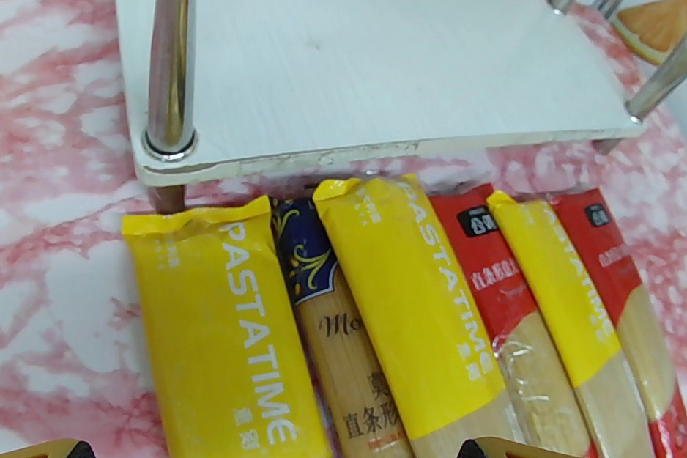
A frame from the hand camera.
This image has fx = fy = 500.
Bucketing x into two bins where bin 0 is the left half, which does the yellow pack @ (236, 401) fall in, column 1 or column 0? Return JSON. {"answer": "column 0"}
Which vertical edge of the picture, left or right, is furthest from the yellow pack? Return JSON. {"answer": "right"}
